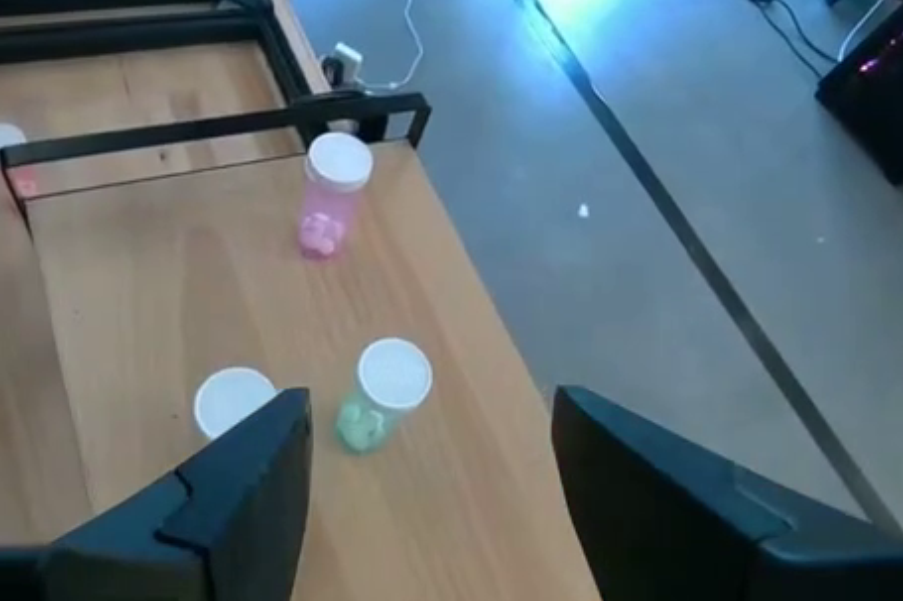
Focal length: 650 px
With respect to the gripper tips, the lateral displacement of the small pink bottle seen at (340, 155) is 28 mm to the left.
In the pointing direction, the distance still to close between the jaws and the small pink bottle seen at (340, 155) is 172 mm.
